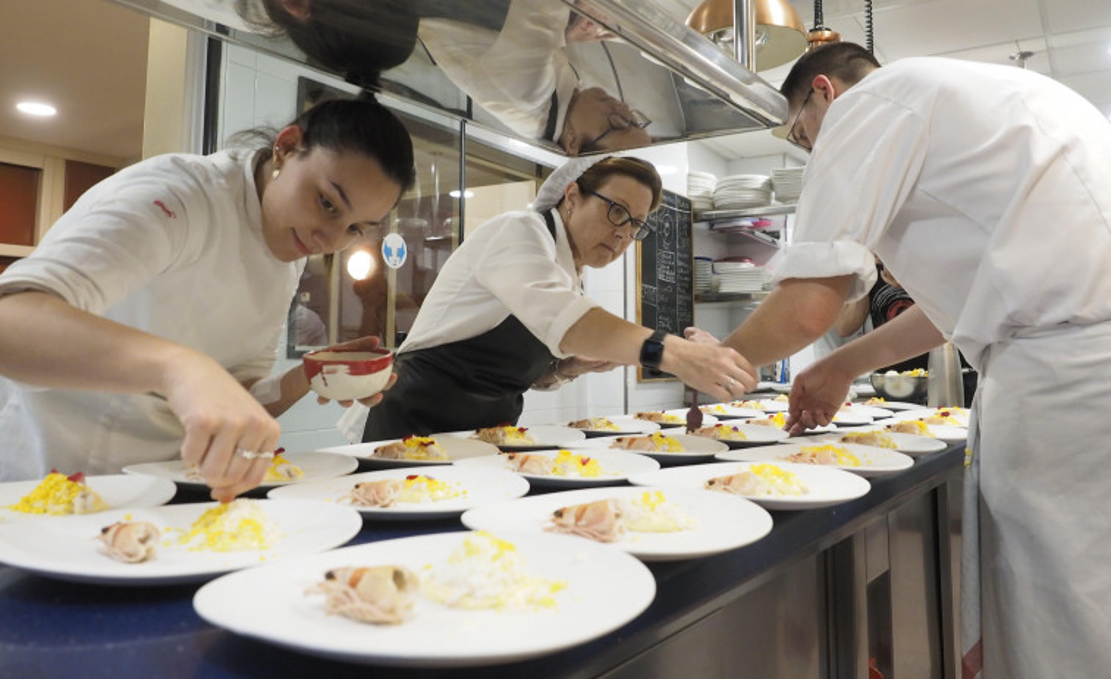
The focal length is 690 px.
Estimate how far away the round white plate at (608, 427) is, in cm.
231.3
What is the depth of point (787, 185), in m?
5.633
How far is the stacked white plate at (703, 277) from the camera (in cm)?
617.2
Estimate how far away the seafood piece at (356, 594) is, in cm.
61.8
